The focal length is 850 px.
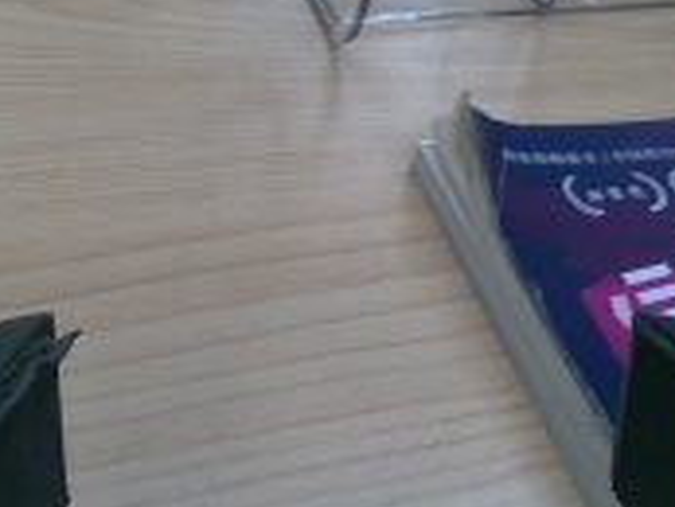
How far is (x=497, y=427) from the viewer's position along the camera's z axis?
185 millimetres

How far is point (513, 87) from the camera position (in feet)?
0.879

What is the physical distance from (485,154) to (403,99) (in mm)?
49

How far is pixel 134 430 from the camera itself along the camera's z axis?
16.6cm

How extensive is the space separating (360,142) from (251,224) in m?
0.046

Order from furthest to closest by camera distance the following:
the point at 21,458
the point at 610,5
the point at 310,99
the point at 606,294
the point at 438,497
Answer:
1. the point at 610,5
2. the point at 310,99
3. the point at 606,294
4. the point at 438,497
5. the point at 21,458

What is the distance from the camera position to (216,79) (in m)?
0.243

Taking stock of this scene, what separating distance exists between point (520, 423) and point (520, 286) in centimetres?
3.0

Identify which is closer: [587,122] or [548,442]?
[548,442]

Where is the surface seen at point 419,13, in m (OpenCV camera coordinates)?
(0.026, -0.077, 0.285)

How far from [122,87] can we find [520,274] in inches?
4.68

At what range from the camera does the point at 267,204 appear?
215mm

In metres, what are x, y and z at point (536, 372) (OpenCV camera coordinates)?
(0.043, 0.026, 0.190)

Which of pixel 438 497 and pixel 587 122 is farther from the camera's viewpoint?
pixel 587 122

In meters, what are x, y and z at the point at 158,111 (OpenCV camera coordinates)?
(-0.049, -0.039, 0.229)

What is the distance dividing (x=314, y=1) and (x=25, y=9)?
0.295 ft

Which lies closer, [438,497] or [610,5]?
[438,497]

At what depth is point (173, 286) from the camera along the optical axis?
0.627 feet

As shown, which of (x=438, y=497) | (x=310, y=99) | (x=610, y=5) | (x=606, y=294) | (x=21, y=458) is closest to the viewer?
(x=21, y=458)

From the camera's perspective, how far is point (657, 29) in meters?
0.307

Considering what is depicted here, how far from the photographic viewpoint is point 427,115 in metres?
0.251

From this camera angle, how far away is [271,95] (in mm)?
243

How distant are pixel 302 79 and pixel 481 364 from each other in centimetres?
10.3
